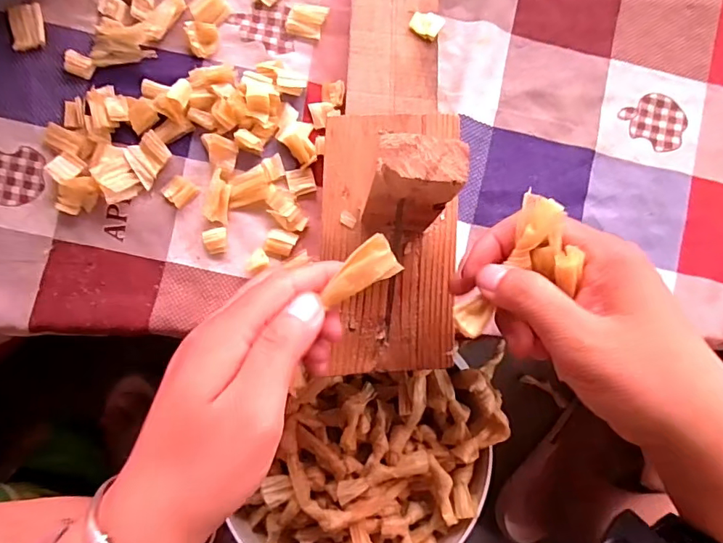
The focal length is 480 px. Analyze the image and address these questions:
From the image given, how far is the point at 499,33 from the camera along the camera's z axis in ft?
1.17

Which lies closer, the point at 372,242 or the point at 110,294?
the point at 372,242

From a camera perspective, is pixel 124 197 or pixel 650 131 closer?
pixel 124 197

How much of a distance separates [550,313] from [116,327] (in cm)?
27.4

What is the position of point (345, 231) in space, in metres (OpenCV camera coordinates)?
(-0.010, -0.025, 0.307)

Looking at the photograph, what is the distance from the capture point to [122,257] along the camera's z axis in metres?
0.33

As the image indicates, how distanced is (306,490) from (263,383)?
26.1 cm

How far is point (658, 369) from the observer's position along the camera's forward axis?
195 mm

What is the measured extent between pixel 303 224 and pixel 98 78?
176 mm

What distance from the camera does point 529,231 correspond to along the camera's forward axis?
0.23m

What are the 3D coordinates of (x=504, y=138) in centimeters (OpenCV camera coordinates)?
(10.5, -9.7, 35.4)

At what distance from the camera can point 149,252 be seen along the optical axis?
13.09 inches

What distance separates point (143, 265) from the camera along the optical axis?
1.087 ft

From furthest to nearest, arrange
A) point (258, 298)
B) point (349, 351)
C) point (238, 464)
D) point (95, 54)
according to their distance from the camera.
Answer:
point (95, 54)
point (349, 351)
point (258, 298)
point (238, 464)

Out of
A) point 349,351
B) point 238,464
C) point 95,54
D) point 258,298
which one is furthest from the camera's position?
point 95,54

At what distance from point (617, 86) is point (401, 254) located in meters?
0.21

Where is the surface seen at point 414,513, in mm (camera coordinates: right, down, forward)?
(49, 226, 452)

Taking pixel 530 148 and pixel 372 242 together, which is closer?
pixel 372 242

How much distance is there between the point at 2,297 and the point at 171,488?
9.28 inches

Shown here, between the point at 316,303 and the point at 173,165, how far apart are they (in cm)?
18.4

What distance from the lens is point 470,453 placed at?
43.1 cm

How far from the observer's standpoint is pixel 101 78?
13.31 inches

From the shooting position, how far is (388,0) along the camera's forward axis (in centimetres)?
33.7
